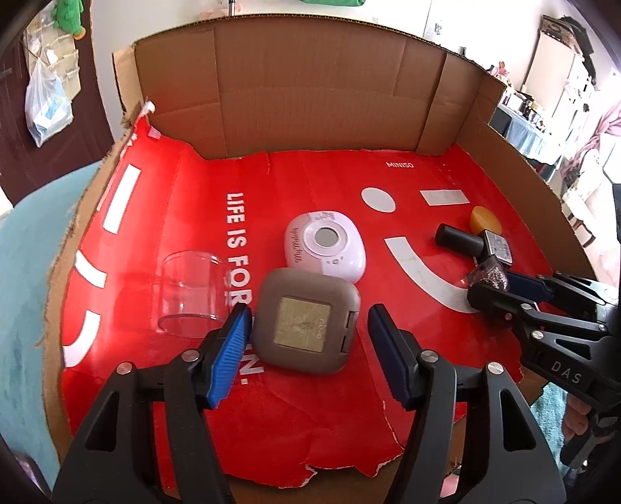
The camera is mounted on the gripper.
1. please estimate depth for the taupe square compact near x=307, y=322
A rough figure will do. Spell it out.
ten centimetres
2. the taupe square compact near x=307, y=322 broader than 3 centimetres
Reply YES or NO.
YES
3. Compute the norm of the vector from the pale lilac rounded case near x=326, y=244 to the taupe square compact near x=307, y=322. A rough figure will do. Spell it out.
five centimetres
